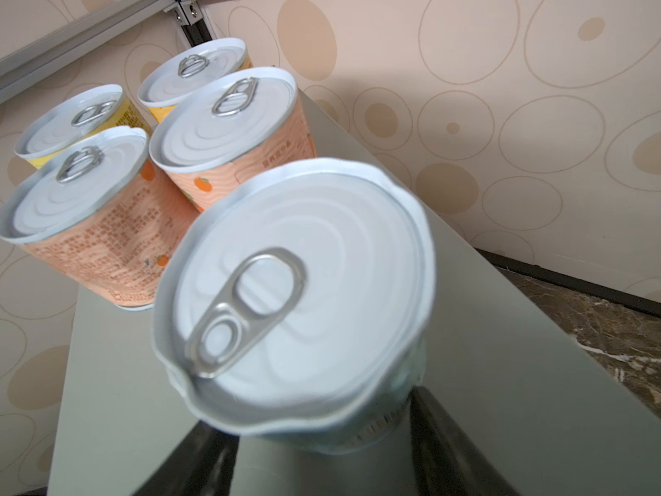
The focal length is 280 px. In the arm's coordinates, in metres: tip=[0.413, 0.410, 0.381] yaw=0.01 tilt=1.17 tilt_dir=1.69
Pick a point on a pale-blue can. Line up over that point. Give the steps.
Pale-blue can: at (297, 292)
Going straight down, the gripper lands at: (332, 412)
Gap right in the image ≈ 0.006 m (measured in the arm's xy plane; from this camera angle, the point appears left of the landing spot)
Gap up in the image ≈ 0.014 m
Image right, in the arm's axes = (cos(yaw), sin(yaw)) = (cos(0.01), sin(0.01)) = (1.000, 0.010)
Image up, in the arm's axes = (-sin(yaw), cos(yaw)) = (-0.010, 1.000)
Move = gap right · image right + gap up · image up = 0.006 · (1.000, 0.010) + 0.014 · (-0.010, 1.000) = (0.006, 0.014) m
New position = tip + move = (0.413, 0.410) + (0.006, 0.014) = (0.419, 0.424) m
Distance to move = √(0.006² + 0.014²) = 0.015 m
Lined up to begin with (within 0.02 m)? 0.015 < 0.02, so yes
